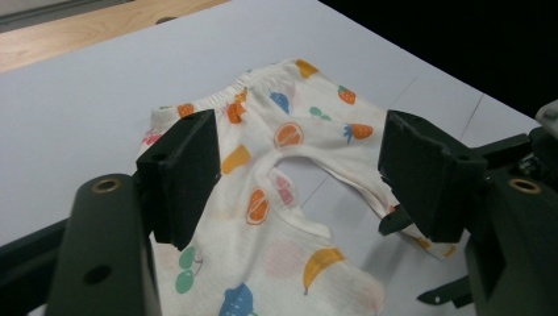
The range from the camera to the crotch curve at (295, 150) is 292 mm.
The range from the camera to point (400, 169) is 95 mm.
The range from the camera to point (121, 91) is 292 mm.
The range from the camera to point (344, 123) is 305 mm.
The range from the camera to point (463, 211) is 78 mm.
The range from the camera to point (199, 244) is 216 mm.
